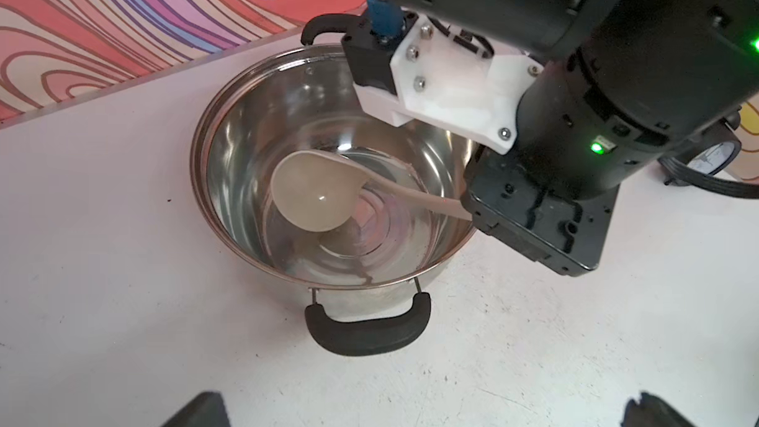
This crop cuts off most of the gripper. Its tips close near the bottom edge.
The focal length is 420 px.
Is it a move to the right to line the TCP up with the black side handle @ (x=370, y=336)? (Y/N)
N

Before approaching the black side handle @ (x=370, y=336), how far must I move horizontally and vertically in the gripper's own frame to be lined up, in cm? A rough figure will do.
Shift 4 cm to the left and 12 cm down.

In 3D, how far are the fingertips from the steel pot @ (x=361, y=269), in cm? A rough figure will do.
My estimate: 34 cm.

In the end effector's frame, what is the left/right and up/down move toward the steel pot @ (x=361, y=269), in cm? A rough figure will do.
In gripper coordinates, pointing the fingers straight at the steel pot @ (x=361, y=269) calls for a shift of 7 cm to the left and 18 cm down.

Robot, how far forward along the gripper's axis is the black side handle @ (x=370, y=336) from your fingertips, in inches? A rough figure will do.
Close to 5 in.

